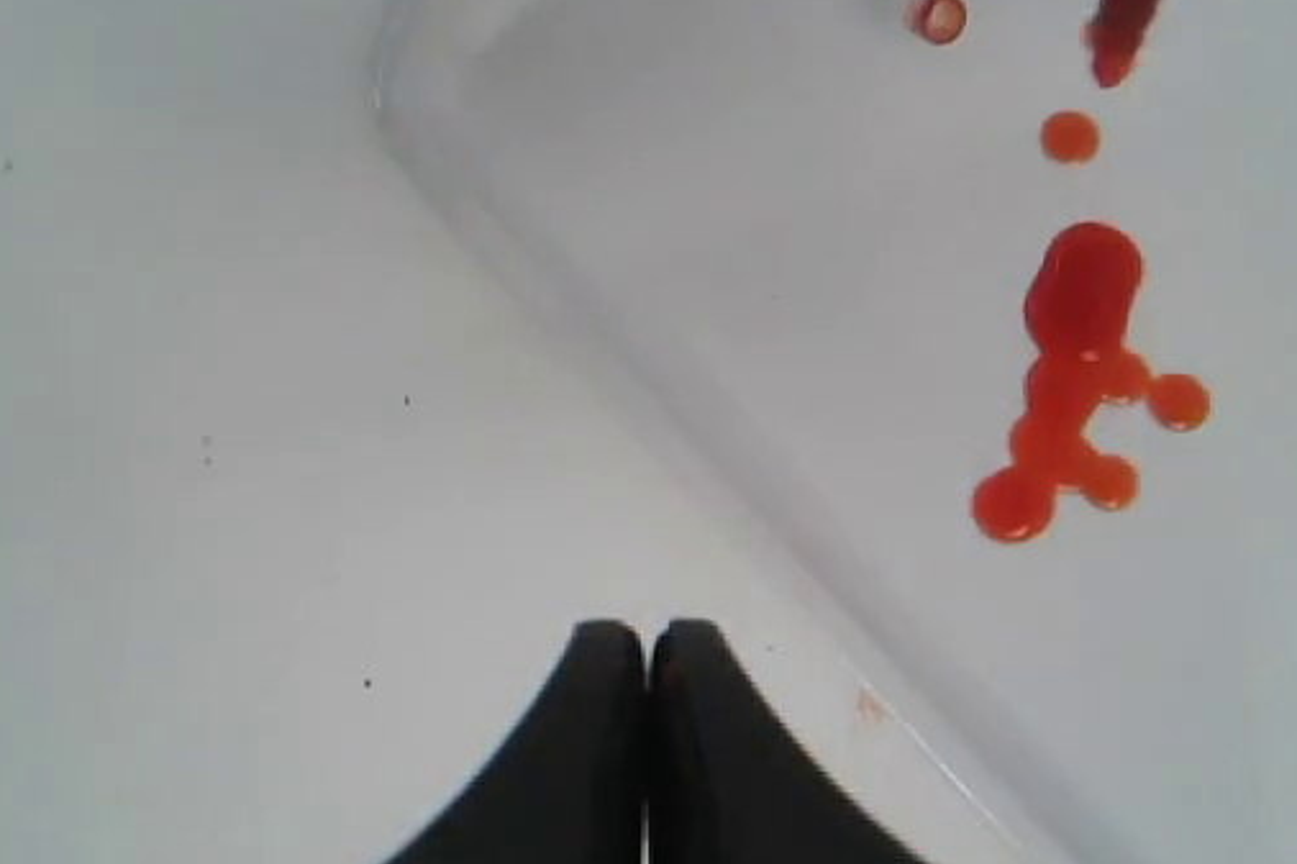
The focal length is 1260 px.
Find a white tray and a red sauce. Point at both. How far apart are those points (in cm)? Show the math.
White tray: pixel (654, 198), depth: about 25.8 cm
Red sauce: pixel (1077, 362), depth: about 24.2 cm
Offset across the image: about 8.7 cm
Depth offset = 25.8 - 24.2 = 1.6 cm
Straight-line distance = sqrt(offset across the image^2 + depth offset^2) = sqrt(8.7^2 + 1.6^2) = 8.8 cm
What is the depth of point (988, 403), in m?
0.24
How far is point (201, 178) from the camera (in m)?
0.27
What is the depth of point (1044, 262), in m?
0.25
